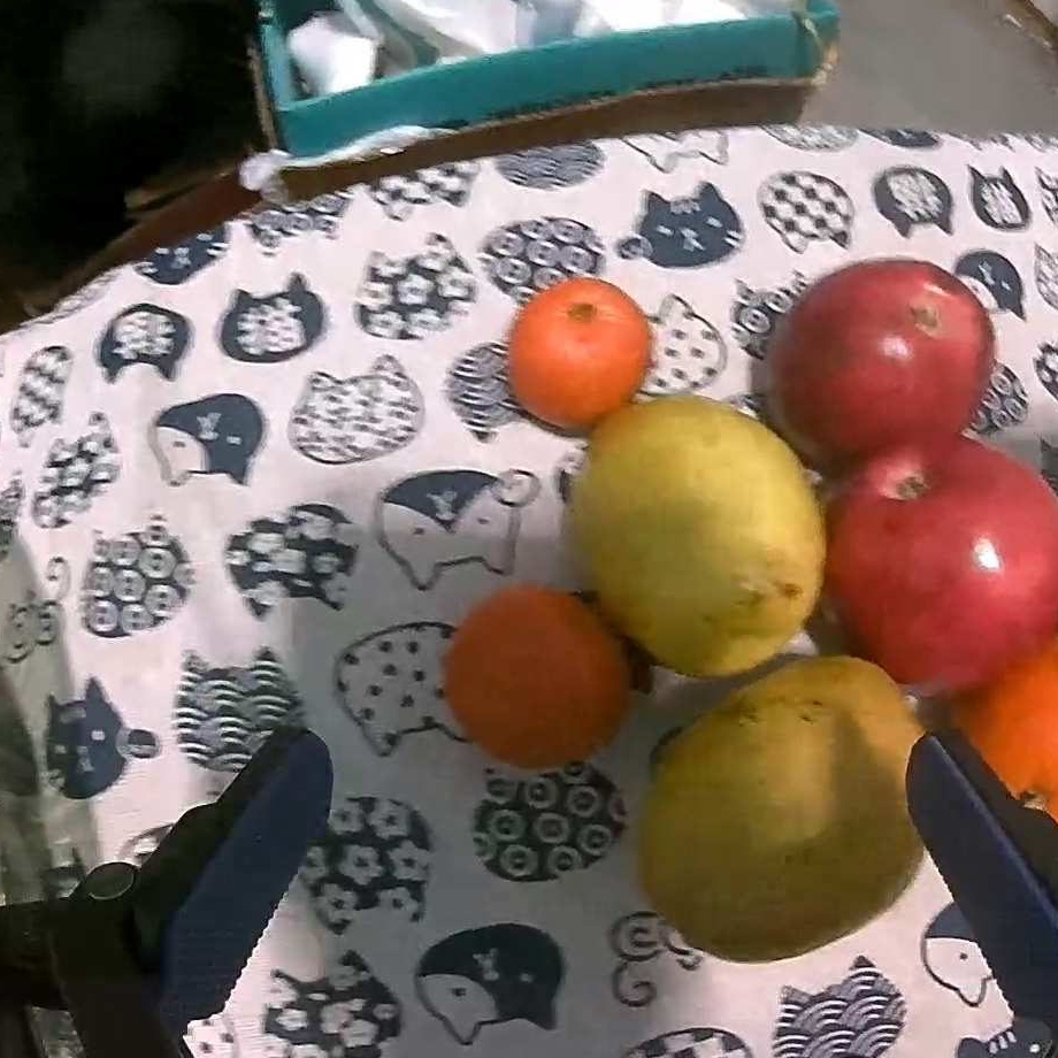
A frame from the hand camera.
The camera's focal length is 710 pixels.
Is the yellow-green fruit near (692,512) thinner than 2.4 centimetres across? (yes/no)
No.
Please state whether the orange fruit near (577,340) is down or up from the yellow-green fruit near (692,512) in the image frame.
Up.
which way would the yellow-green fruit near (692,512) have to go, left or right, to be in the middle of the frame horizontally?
Left.
